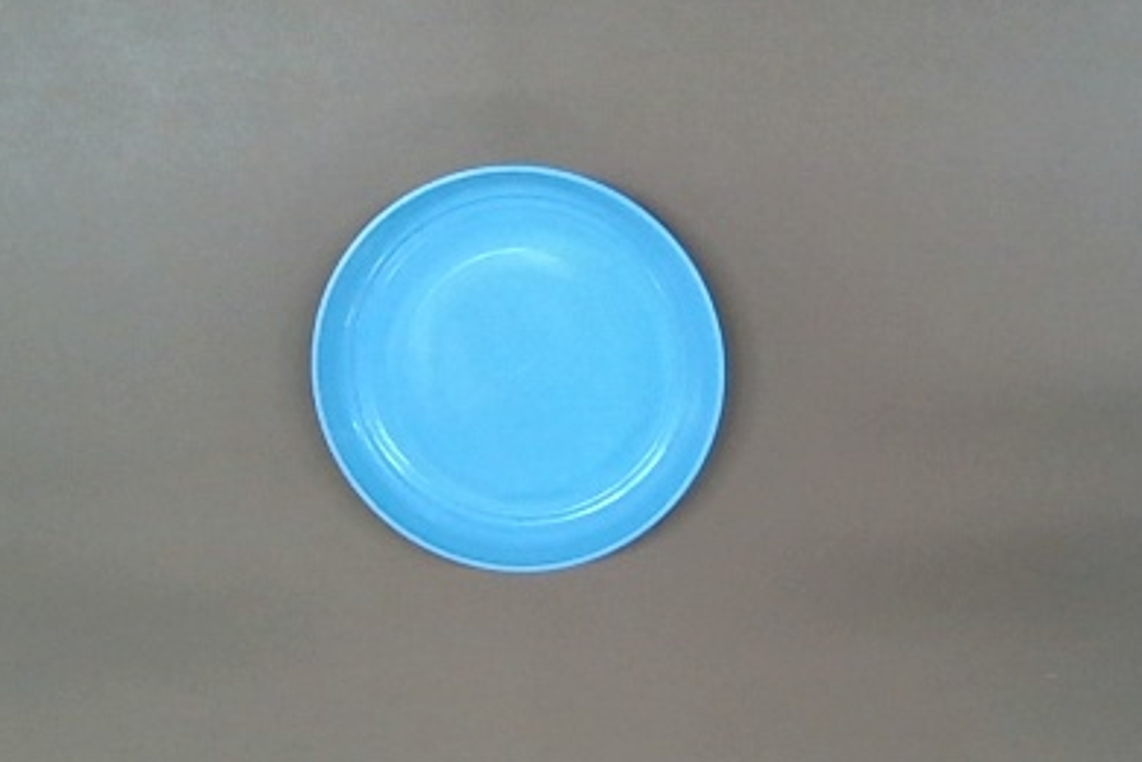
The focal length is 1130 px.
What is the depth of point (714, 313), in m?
0.544
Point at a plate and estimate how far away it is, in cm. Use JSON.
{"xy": [515, 340], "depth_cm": 56.3}
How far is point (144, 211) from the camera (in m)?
0.557
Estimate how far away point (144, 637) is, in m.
0.602
